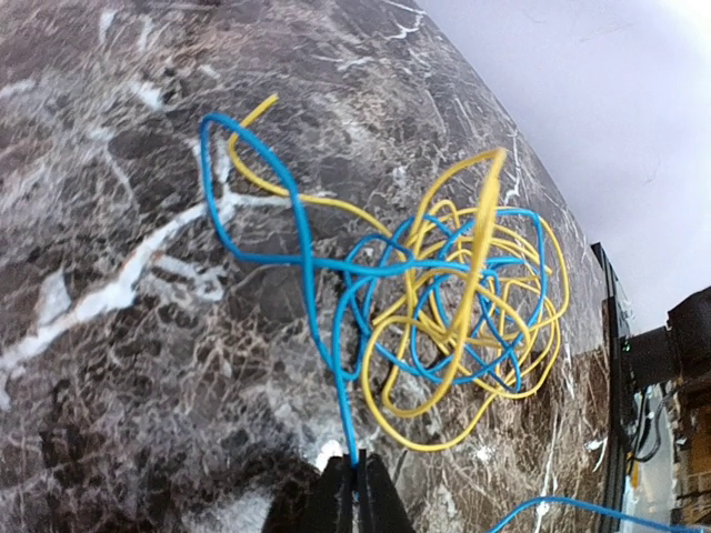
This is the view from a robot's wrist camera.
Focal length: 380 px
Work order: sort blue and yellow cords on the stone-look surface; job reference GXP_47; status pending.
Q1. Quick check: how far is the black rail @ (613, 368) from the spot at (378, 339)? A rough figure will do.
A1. 0.34m.

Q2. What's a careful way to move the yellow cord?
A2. Lift it gently, without yanking

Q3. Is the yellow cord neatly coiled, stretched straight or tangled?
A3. Tangled in loose loops

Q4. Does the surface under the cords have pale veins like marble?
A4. Yes, the dark surface has pale, marble-like veins.

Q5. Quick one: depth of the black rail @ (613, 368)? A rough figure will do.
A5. 0.33m.

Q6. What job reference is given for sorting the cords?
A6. GXP_47

